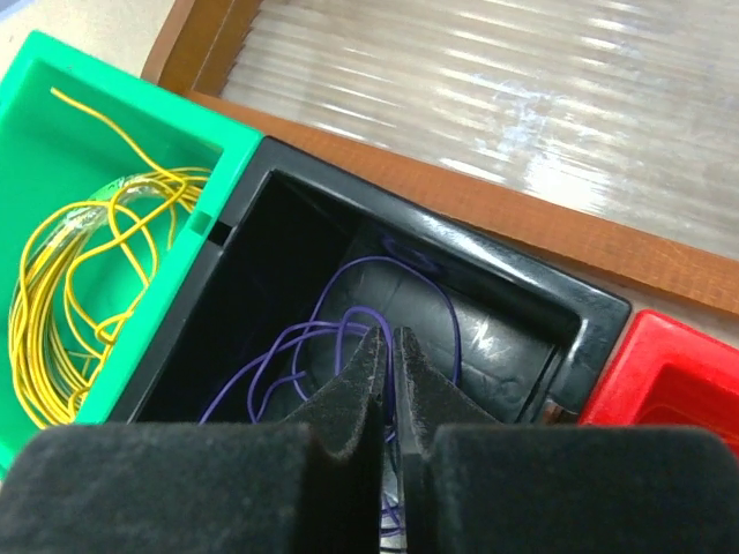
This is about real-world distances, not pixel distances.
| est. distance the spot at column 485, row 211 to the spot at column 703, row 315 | 9.0 cm |
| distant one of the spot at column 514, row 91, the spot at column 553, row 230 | the spot at column 514, row 91 |
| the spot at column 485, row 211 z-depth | 20.0 cm |
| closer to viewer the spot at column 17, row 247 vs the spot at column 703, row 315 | the spot at column 703, row 315 |
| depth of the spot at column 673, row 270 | 17.7 cm |
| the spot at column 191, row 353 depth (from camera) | 16.6 cm |
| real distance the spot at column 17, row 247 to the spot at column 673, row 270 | 27.3 cm |
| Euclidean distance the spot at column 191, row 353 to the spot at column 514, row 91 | 17.8 cm |
